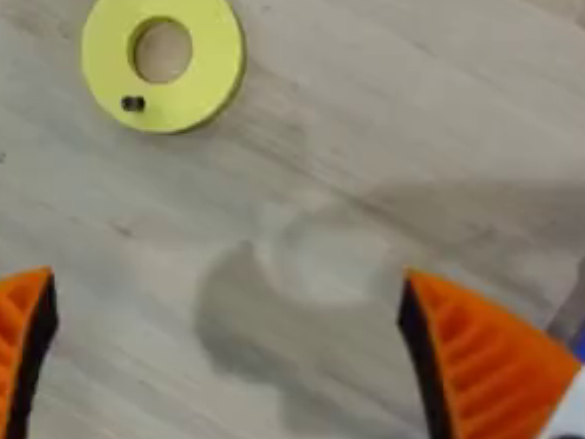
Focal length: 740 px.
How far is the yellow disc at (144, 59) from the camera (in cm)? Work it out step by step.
Real span ≈ 8.8 cm
Edges: (89, 87), (234, 15)
Span in pixels = sqrt((234 - 89)^2 + (87 - 15)^2) = 162 px
Distance from the camera = focal length * real span / span in pixels = 740 * 8.8 / 162 = 40.2 cm
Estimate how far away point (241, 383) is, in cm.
42.3
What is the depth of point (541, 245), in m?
0.393
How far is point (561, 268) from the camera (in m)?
0.392
